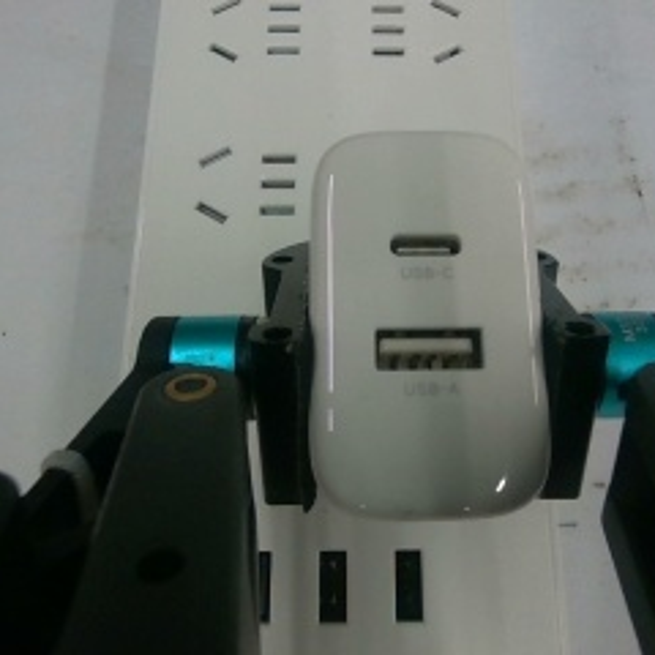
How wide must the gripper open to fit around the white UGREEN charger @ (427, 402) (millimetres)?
34 mm
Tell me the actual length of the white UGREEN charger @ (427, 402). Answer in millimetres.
59 mm
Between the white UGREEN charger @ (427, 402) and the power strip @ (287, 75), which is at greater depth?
the power strip
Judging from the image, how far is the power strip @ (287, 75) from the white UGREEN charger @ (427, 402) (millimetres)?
92 mm
